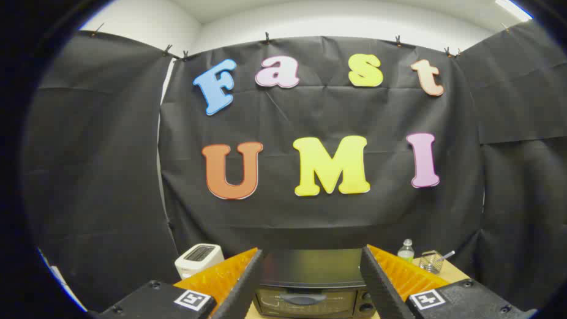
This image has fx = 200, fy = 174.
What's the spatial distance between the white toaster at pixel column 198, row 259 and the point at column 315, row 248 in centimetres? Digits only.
52.4

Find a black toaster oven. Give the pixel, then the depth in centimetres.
column 313, row 286, 37.0 centimeters

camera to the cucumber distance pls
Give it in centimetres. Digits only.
no cucumber visible

